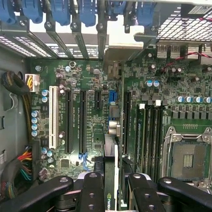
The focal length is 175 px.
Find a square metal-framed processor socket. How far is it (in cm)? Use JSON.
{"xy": [188, 155], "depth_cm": 25.6}
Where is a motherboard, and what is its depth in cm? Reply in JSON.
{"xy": [96, 88], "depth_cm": 24.7}
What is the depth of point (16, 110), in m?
0.222
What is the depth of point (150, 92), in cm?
24.9
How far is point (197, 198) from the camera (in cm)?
8.1
